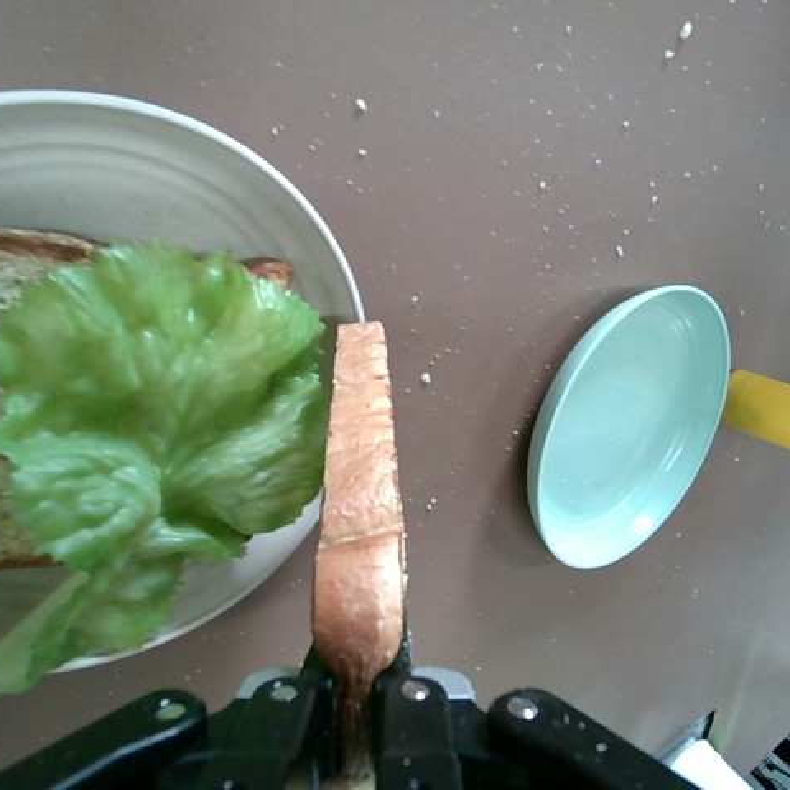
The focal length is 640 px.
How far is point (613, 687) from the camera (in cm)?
60.3
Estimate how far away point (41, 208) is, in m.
0.199
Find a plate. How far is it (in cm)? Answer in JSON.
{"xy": [120, 157], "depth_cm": 20.4}
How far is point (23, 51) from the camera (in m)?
0.188
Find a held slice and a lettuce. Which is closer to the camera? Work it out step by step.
Held slice: pixel (362, 478), depth ≈ 14.5 cm
Lettuce: pixel (152, 412), depth ≈ 19.4 cm
Depths: 14.5 < 19.4
Closer: held slice
